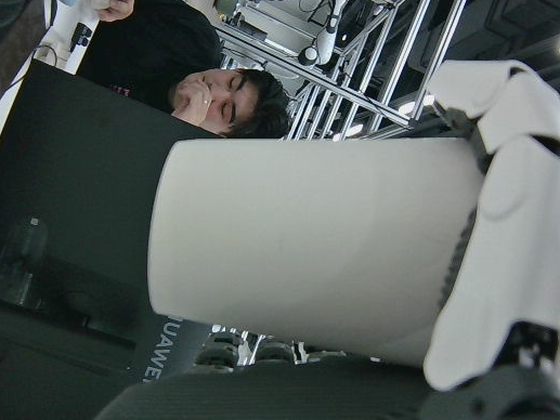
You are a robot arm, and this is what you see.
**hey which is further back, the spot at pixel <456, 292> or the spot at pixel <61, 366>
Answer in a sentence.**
My answer is the spot at pixel <61, 366>.

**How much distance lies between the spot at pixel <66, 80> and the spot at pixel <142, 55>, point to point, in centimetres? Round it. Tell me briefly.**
~73 centimeters

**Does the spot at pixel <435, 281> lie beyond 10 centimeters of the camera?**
Yep

